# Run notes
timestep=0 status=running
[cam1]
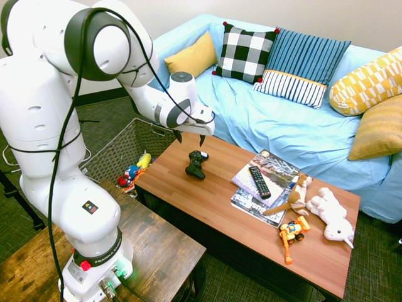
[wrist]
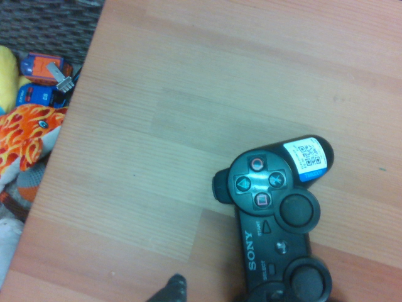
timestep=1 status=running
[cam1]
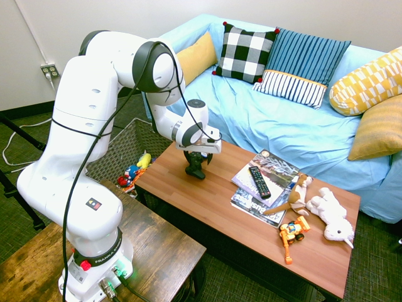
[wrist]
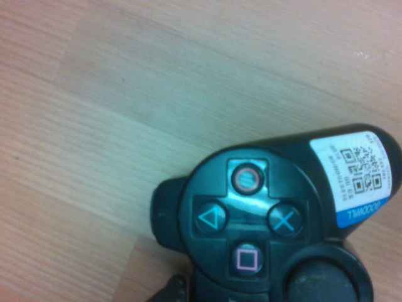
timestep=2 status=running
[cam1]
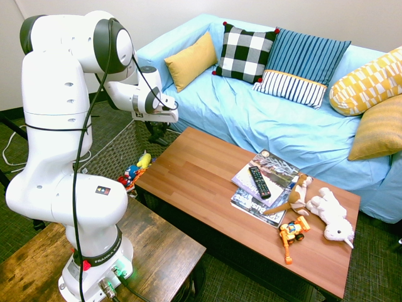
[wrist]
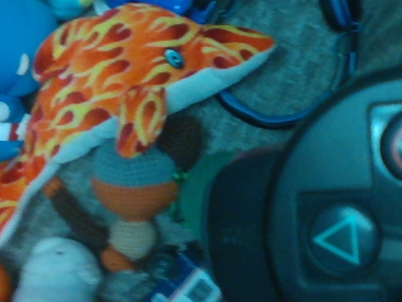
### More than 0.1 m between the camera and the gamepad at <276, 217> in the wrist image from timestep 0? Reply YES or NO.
YES

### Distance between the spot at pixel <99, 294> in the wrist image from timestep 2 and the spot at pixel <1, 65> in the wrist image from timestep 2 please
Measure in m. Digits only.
0.224

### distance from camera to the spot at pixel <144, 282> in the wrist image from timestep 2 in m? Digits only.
0.713

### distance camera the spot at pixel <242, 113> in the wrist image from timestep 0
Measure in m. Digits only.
0.320

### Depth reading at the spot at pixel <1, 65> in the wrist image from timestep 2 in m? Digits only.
0.669

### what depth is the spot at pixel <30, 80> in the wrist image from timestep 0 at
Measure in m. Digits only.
0.778

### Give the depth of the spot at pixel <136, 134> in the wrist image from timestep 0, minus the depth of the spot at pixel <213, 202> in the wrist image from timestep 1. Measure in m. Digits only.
0.198

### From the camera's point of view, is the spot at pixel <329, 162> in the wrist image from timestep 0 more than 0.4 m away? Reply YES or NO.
NO

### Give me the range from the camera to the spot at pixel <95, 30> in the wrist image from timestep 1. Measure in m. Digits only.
0.169

